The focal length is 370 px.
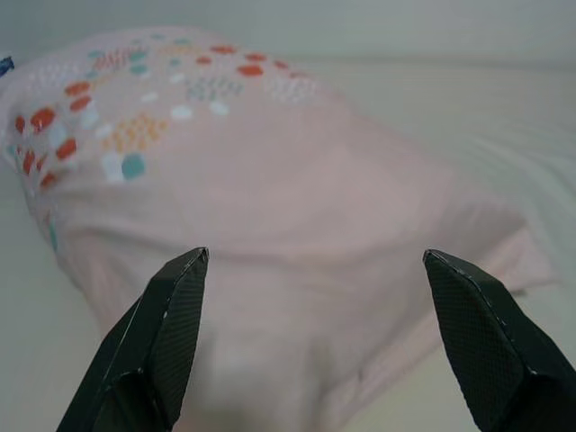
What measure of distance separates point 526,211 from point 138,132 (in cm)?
49.6

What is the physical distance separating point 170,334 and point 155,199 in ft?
0.680

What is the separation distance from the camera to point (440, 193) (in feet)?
1.000

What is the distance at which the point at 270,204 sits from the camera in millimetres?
265

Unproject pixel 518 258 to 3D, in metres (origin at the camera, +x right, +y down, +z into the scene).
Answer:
(0.225, 0.046, 0.354)

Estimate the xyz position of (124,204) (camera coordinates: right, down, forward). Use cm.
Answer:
(-12.2, -0.5, 27.4)

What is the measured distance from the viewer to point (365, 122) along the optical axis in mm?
355

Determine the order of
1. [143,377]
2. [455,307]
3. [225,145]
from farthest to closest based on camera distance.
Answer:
[225,145]
[455,307]
[143,377]

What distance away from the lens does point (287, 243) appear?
248mm

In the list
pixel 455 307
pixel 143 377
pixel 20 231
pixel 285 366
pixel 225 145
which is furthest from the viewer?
pixel 20 231

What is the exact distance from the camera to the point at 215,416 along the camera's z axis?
200 millimetres

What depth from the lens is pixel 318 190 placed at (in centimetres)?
27.7

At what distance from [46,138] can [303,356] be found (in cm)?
32.7

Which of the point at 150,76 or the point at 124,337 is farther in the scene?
the point at 150,76

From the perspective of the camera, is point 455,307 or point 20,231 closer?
point 455,307

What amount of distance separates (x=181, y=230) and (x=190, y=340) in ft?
0.559

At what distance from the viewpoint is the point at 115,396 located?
63 millimetres

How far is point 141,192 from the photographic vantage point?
0.275 meters

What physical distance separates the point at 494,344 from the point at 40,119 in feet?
1.486

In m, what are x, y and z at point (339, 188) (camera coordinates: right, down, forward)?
(0.040, -0.017, 0.281)

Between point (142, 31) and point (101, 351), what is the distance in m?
0.542

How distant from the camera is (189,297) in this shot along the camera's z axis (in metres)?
0.094

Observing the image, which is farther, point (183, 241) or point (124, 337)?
point (183, 241)
